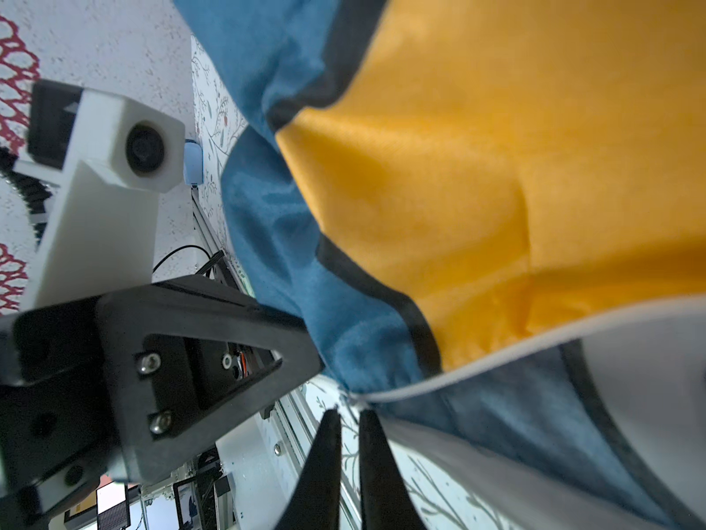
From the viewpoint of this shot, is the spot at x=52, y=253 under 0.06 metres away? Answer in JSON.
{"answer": false}
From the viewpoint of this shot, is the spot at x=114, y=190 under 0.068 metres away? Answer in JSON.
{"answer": false}
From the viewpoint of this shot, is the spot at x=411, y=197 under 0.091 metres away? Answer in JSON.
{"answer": true}
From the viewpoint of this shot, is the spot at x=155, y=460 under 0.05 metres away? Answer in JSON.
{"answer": false}
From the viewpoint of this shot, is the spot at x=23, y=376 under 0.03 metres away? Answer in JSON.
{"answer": false}
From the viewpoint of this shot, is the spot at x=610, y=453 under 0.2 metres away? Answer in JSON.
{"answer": true}
